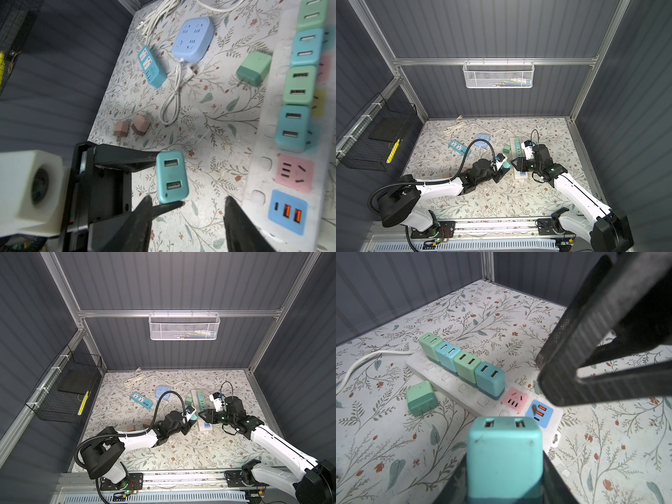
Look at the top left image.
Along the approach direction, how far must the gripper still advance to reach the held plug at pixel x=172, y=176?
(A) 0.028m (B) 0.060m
(A)

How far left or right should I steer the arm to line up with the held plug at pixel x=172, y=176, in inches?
left by 0.5in

